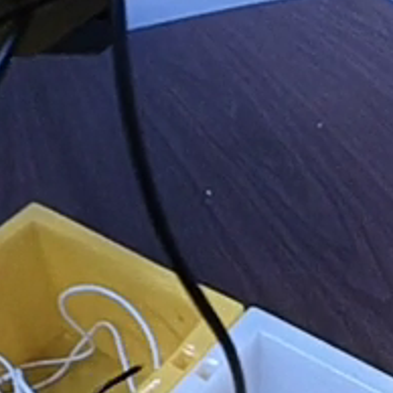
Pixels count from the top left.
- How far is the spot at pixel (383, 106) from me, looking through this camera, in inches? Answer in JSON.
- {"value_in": 20.2}
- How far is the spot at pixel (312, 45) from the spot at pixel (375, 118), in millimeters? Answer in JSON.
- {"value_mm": 131}
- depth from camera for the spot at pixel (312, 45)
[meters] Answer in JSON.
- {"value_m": 0.602}
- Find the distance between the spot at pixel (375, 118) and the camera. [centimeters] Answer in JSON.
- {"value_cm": 49.9}
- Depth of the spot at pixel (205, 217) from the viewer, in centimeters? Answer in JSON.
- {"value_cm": 42.0}
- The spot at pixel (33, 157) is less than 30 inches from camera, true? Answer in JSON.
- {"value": true}
